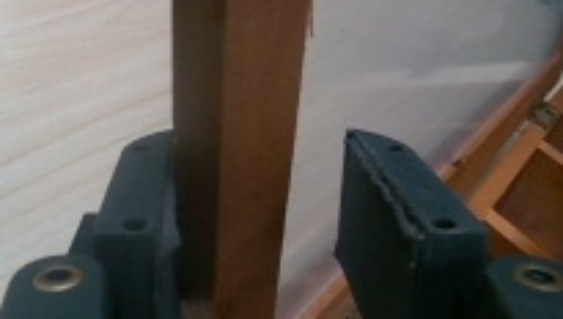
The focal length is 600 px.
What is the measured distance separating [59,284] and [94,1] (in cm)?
25.2

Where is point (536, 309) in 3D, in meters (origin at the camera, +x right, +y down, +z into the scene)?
(0.026, 0.015, 0.065)

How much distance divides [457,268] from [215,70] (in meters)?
0.038

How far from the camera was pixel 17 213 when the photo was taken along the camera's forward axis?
191mm

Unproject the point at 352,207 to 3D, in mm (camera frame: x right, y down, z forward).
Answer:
(11, 7, 95)

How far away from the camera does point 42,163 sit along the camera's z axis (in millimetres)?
209

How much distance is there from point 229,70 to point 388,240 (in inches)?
1.31

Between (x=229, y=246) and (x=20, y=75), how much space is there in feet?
0.626

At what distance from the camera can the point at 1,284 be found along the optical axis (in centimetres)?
17.2

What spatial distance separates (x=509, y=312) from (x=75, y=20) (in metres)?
0.253

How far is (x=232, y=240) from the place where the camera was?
7.8 centimetres

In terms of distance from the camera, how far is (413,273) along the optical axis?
0.075 metres

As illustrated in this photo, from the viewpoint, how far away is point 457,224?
0.246 ft

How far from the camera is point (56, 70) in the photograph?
24.4cm

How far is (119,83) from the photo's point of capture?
25.4 cm

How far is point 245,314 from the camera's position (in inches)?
3.52

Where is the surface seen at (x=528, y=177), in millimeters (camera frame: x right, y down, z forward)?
(97, 7, 251)

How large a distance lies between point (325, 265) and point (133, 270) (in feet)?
0.225
